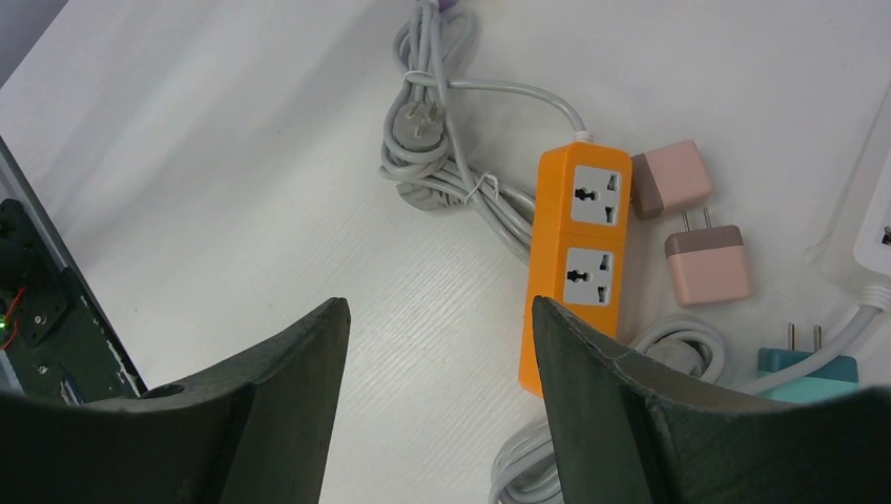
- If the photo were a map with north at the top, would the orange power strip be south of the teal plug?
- no
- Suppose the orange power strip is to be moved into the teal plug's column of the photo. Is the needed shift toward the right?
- yes
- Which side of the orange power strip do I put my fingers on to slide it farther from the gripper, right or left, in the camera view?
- left
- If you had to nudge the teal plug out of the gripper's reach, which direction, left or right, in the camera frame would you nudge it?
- right
